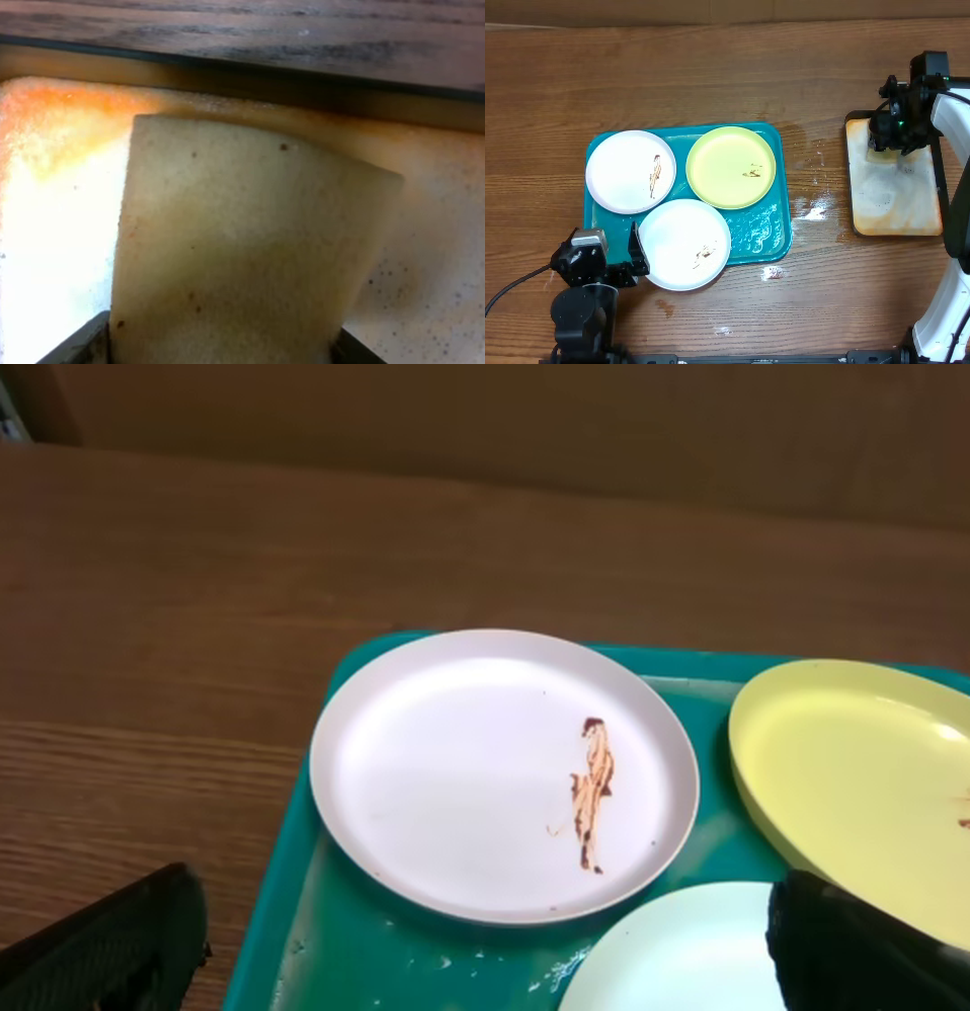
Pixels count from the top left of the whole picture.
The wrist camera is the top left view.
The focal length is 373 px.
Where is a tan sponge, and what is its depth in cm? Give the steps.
Position in the image: (237, 254)
Opposite edges: (116, 255), (358, 288)
Size in the image = sqrt((358 - 116)^2 + (288 - 255)^2) = 244 px
Actual size: about 5.2 cm
Distance from the camera = focal length * actual size / size in the image = 373 * 5.2 / 244 = 7.9 cm
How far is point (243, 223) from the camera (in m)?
0.075
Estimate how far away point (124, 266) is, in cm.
7.9
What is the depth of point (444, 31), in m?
0.091
